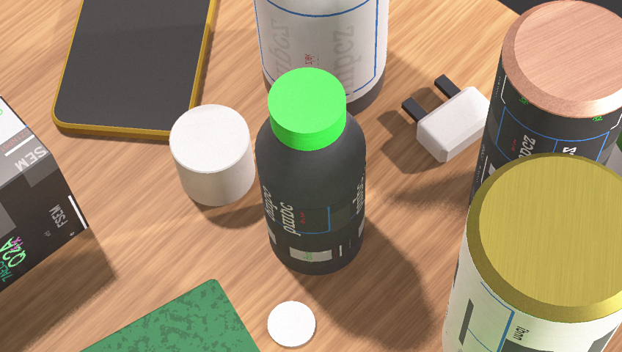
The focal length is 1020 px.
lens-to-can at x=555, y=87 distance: 37 cm
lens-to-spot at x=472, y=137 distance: 50 cm
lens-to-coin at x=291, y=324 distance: 47 cm
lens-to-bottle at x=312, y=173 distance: 40 cm
